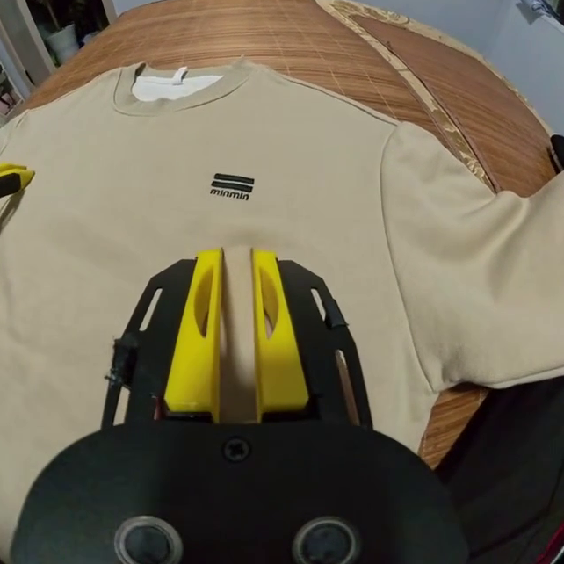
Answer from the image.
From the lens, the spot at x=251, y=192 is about 0.20 m away.
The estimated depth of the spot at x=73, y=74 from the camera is 0.28 m.
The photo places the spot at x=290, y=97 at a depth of 0.26 m.
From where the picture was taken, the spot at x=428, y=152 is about 0.23 m away.
